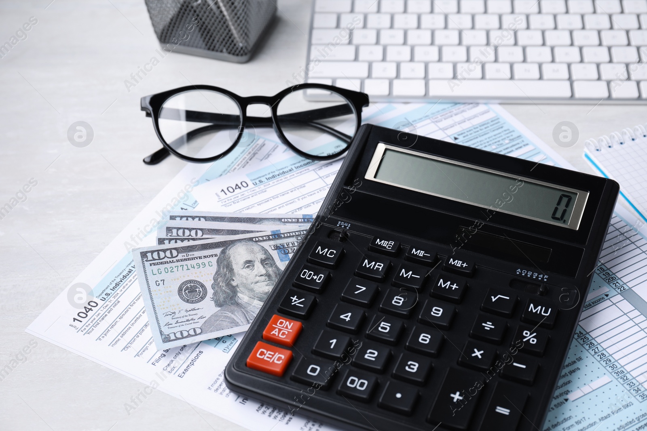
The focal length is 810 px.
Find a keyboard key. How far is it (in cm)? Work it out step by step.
Location: (502, 89)
Edges: (430, 88), (569, 89)
Apparent size = sqrt((569 - 430)^2 + (89 - 88)^2) = 139 px
True size: about 8.6 cm
Distance = focal length * true size / apparent size = 810 * 8.6 / 139 = 50.1 cm
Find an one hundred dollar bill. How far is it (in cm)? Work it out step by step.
Location: (210, 283)
Edges: (147, 310), (306, 231)
Apparent size = sqrt((306 - 147)^2 + (310 - 231)^2) = 178 px
True size: about 9.1 cm
Distance = focal length * true size / apparent size = 810 * 9.1 / 178 = 41.4 cm
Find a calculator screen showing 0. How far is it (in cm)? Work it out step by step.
Location: (477, 185)
Edges: (374, 159), (584, 210)
Apparent size = sqrt((584 - 374)^2 + (210 - 159)^2) = 216 px
True size: about 11.1 cm
Distance = focal length * true size / apparent size = 810 * 11.1 / 216 = 41.6 cm
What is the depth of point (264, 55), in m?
0.538
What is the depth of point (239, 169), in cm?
47.5
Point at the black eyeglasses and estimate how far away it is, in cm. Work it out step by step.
Location: (229, 120)
Edges: (153, 124), (361, 116)
Apparent size = sqrt((361 - 153)^2 + (124 - 116)^2) = 208 px
True size: about 12.6 cm
Distance = focal length * true size / apparent size = 810 * 12.6 / 208 = 49.1 cm
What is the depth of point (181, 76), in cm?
52.7
